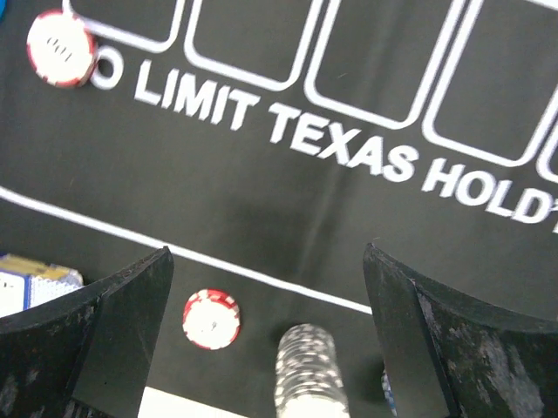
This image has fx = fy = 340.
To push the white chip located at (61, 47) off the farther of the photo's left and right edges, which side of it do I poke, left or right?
Left.

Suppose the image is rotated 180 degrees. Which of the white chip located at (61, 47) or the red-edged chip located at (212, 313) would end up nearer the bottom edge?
The white chip.

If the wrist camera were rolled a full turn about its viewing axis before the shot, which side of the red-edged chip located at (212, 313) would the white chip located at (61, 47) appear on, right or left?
Left.

